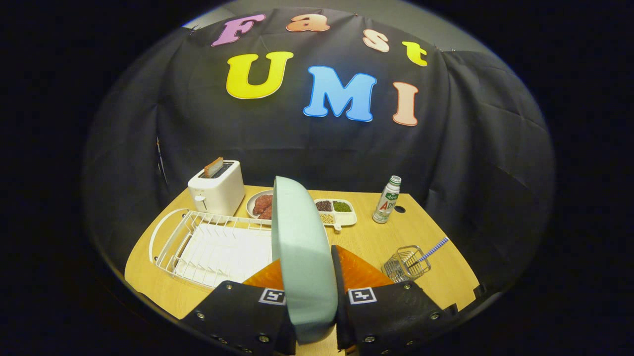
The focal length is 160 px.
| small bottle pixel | <388, 200> |
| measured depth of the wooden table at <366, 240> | 46.3 centimeters |
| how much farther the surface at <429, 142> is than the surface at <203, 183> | 47.2 centimeters |
